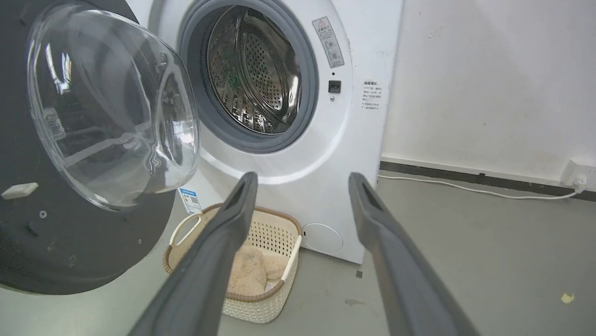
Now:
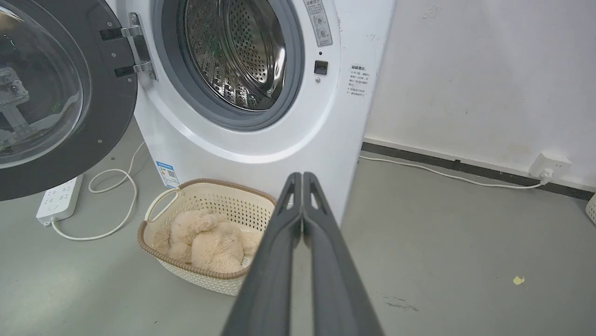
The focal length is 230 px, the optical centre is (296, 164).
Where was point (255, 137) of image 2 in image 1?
[275, 158]
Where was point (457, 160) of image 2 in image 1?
[481, 174]
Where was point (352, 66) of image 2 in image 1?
[364, 82]
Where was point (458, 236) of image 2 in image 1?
[493, 253]
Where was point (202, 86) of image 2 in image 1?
[224, 114]
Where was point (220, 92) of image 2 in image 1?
[239, 120]
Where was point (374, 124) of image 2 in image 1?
[389, 143]
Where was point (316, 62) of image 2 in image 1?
[330, 82]
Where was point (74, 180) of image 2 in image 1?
hidden
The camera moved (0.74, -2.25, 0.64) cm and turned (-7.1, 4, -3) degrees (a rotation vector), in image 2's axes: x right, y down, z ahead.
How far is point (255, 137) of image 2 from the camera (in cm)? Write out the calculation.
Match in image 1: (275, 158)
Lens distortion: small
Without the rotation = (275, 158) rotated by (7.1, -4, 3) degrees = (259, 128)
Shift in y = 128 - 137 = -9 px, too small to triangulate
Estimated depth ~ 53.9 cm
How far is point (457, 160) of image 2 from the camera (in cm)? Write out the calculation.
Match in image 1: (481, 174)
Lens distortion: small
Without the rotation = (481, 174) rotated by (7.1, -4, 3) degrees = (456, 154)
Shift in y = 154 - 160 = -6 px, too small to triangulate
Estimated depth ~ 93.1 cm
